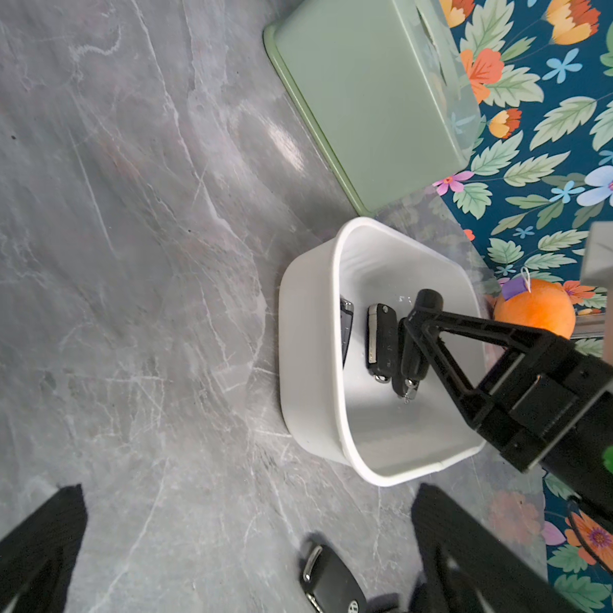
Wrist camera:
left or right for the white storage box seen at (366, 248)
right
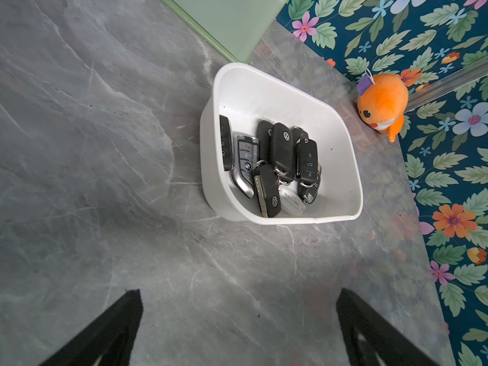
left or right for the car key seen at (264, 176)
right
